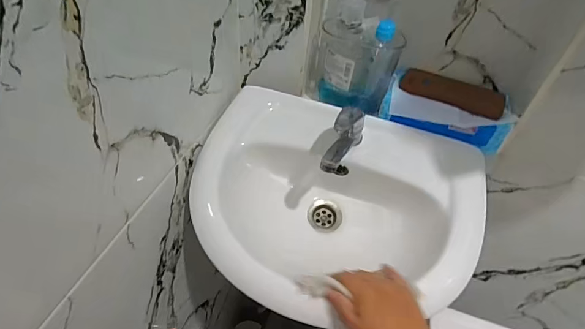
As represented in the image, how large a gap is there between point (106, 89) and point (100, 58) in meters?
0.030

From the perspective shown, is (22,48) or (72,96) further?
(72,96)

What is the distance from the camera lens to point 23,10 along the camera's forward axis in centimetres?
24.8

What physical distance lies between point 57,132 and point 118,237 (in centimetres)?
17.1

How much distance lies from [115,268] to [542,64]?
66.8 cm

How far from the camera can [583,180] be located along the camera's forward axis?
1.925ft

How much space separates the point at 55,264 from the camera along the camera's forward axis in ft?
1.125

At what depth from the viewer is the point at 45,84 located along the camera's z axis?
0.280 m

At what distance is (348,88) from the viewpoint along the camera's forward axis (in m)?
0.609

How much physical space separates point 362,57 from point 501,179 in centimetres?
31.6

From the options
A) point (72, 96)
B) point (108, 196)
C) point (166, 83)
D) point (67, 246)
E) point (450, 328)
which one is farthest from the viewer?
point (450, 328)

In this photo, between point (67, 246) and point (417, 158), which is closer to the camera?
point (67, 246)

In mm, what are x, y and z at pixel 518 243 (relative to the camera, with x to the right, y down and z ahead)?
(454, 160, 744)

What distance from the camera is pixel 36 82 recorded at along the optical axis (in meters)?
0.272

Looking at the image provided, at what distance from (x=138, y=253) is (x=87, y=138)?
0.208 m

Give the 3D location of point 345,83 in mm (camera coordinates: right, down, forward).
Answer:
(86, -132, 605)

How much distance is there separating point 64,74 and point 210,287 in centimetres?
65.8

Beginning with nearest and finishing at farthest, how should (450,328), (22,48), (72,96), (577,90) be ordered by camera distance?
(22,48)
(72,96)
(577,90)
(450,328)

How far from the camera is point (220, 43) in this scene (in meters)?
0.553

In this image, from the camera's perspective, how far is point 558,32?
0.539m

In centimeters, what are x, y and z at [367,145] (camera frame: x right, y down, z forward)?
(11.8, -3.0, 58.4)

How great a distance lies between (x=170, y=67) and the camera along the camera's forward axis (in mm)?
441
